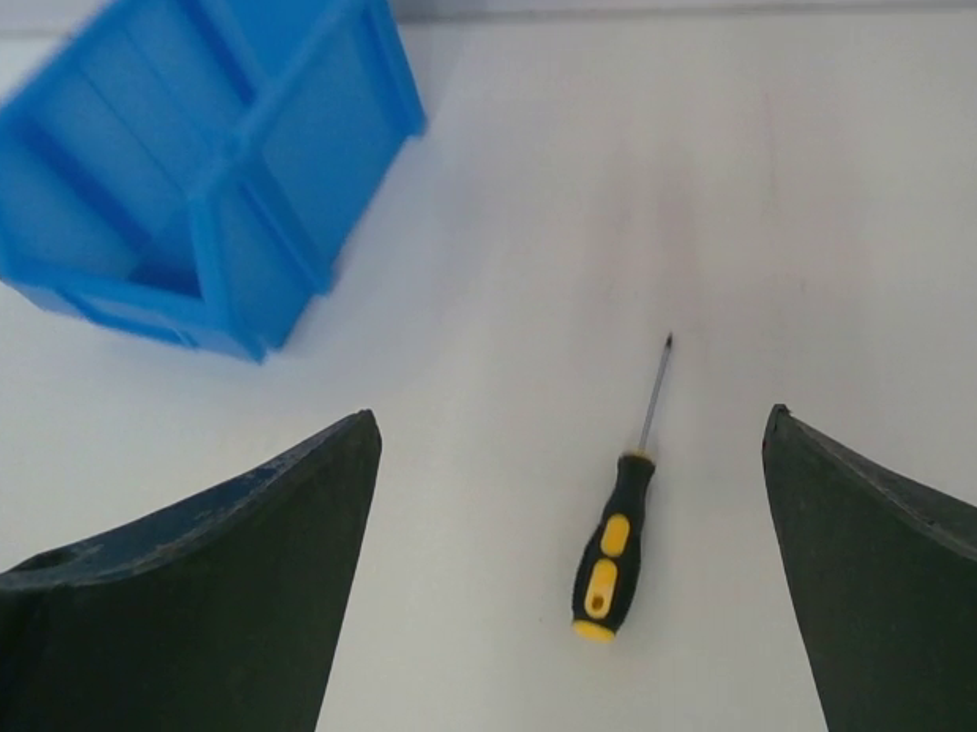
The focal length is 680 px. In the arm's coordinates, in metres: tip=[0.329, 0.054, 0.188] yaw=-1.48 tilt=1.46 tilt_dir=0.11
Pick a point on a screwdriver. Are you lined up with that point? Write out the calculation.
Screwdriver: at (610, 565)
Going straight down, the gripper lands at: (612, 592)
Gap right in the image: about 0.000 m
Gap up in the image: about 0.010 m
Image right, in the arm's axes = (cos(yaw), sin(yaw)) = (cos(-1.48), sin(-1.48)) = (0.091, -0.996)
Image up, in the arm's axes = (-sin(yaw), cos(yaw)) = (0.996, 0.091)
Move = gap right * image right + gap up * image up = 0.000 * (0.091, -0.996) + 0.010 * (0.996, 0.091) = (0.010, 0.001) m
New position = tip + move = (0.329, 0.054) + (0.010, 0.001) = (0.339, 0.055) m
Distance to move = sqrt(0.010^2 + 0.001^2) = 0.010 m
Lined up (within 0.02 m)? 0.010 < 0.02, so yes
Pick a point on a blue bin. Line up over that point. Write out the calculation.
Blue bin: at (172, 172)
Going straight down, the gripper lands at: (612, 592)
Gap right in the image: about -0.278 m
Gap up in the image: about 0.267 m
Image right, in the arm's axes = (cos(yaw), sin(yaw)) = (cos(-1.48), sin(-1.48)) = (0.091, -0.996)
Image up, in the arm's axes = (-sin(yaw), cos(yaw)) = (0.996, 0.091)
Move = gap right * image right + gap up * image up = -0.278 * (0.091, -0.996) + 0.267 * (0.996, 0.091) = (0.241, 0.301) m
New position = tip + move = (0.329, 0.054) + (0.241, 0.301) = (0.570, 0.355) m
Distance to move = sqrt(0.241^2 + 0.301^2) = 0.386 m
Lined up already (within 0.02 m)? 0.386 >= 0.02, so no
